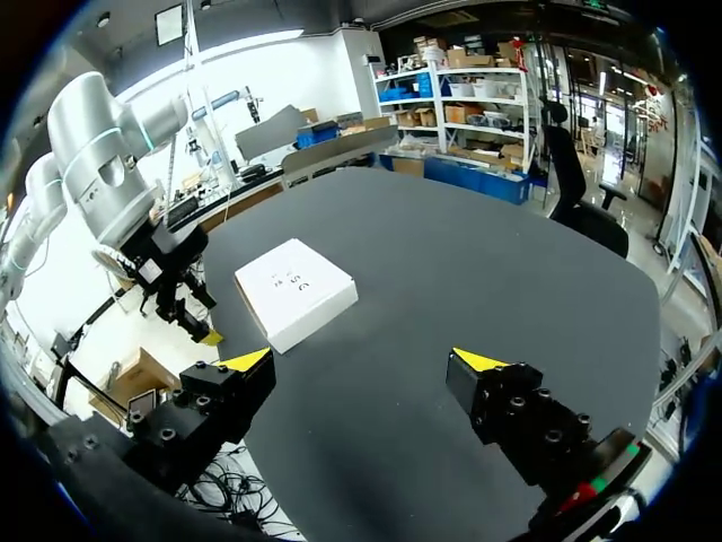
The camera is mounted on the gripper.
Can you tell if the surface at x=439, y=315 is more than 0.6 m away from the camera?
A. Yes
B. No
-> B.
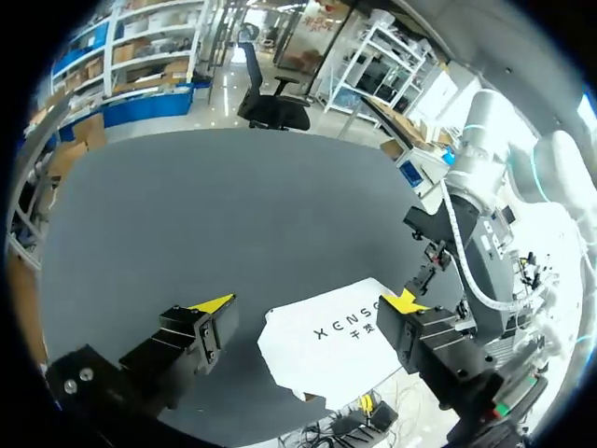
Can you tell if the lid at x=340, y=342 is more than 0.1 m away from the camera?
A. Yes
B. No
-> A.
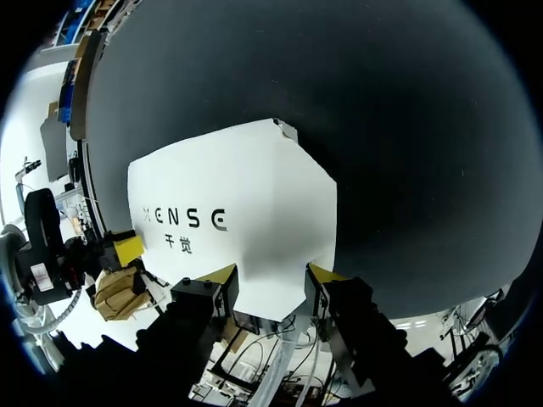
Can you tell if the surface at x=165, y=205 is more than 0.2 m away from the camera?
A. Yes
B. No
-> B.
